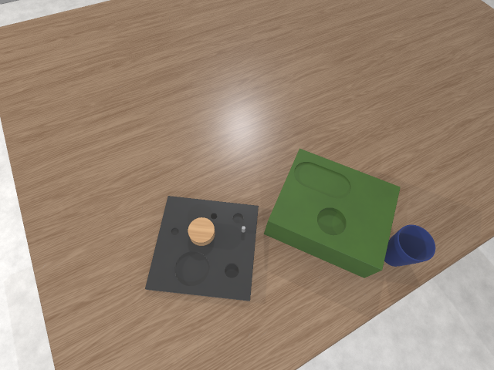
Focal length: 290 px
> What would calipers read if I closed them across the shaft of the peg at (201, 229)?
4 centimeters
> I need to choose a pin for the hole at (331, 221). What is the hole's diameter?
4 centimeters
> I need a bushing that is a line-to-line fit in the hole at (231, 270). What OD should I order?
2 centimeters
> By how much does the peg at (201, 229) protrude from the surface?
2 centimeters
